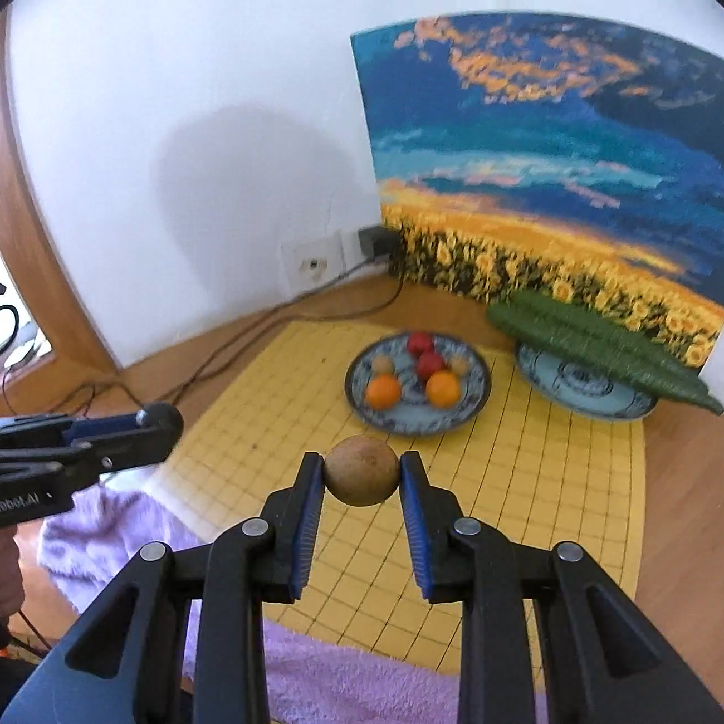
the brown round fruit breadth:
2.5 centimeters
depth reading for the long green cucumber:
28.7 centimeters
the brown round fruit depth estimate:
10.7 centimeters
